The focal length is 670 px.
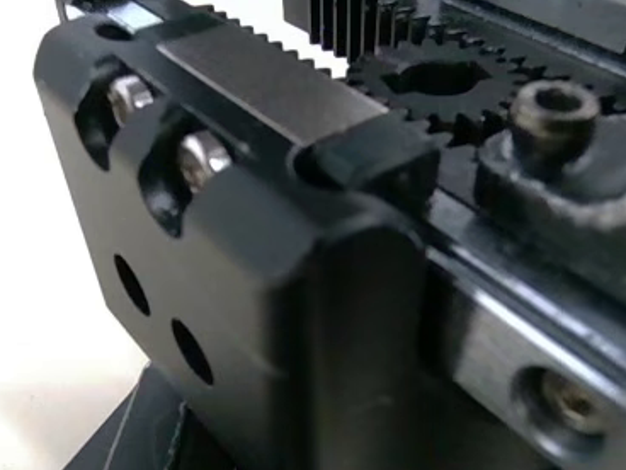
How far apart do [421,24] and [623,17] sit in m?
0.019

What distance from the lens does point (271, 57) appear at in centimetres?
5.9

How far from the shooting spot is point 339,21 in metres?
0.079

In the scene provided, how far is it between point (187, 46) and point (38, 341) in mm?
70

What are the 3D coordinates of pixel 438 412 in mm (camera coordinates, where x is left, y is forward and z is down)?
(-10, 55, 15)

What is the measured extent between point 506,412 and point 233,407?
22 millimetres

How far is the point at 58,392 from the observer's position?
0.103 meters

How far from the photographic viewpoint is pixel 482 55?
0.064 metres

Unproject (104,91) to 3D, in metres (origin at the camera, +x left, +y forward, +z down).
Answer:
(0.018, 0.058, -0.012)

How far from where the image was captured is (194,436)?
0.068m

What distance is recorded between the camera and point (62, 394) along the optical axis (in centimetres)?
10.3

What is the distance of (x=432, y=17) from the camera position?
0.225 ft

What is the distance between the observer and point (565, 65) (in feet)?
0.202

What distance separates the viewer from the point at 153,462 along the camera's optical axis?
0.063m

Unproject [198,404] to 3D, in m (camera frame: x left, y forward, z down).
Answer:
(0.011, 0.063, 0.016)

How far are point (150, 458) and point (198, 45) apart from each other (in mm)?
38

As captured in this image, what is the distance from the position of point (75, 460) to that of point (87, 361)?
0.045m
